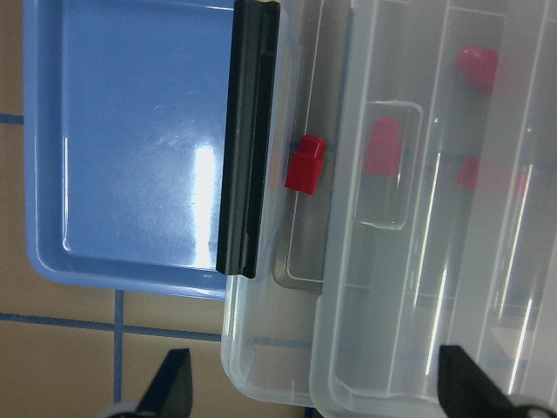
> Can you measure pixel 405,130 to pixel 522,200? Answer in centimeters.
Roughly 15.2 centimeters.
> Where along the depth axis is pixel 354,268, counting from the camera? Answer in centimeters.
Roughly 46.3 centimeters.
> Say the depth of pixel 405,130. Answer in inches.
Roughly 17.0 inches.
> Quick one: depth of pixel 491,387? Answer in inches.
Roughly 4.5 inches.
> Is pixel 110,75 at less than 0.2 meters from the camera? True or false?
False.
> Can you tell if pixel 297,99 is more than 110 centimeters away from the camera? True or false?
False.
